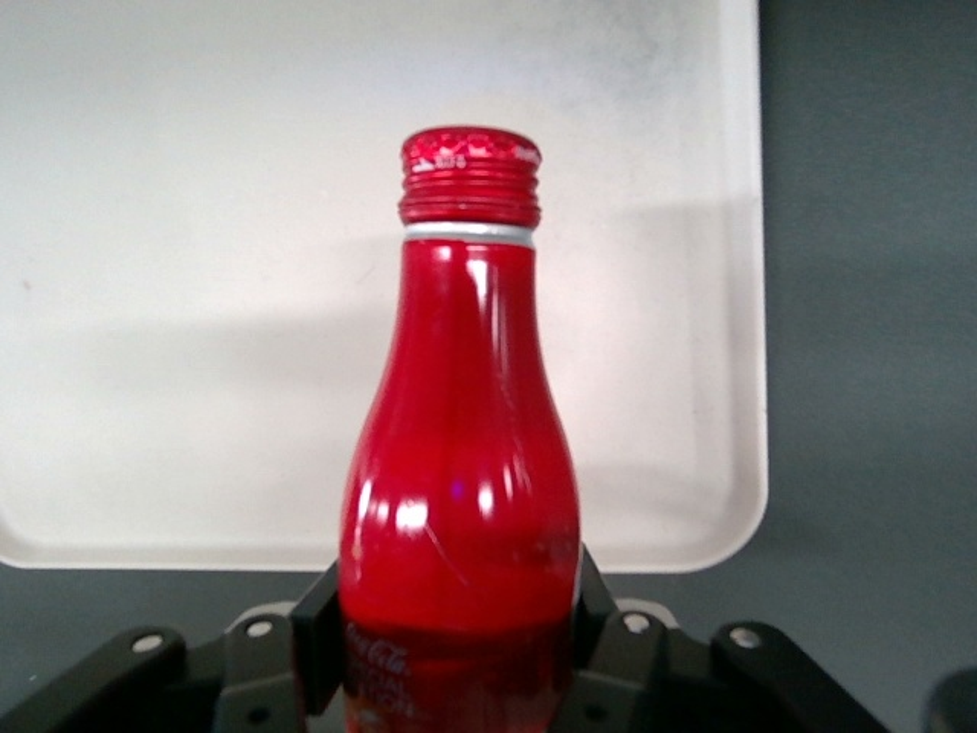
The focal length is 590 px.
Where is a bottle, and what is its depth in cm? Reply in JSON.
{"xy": [458, 457], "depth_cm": 10.4}
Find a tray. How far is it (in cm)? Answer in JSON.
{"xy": [185, 304], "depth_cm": 24.5}
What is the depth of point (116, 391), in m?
0.260
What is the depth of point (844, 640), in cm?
23.0
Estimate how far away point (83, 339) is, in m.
0.257
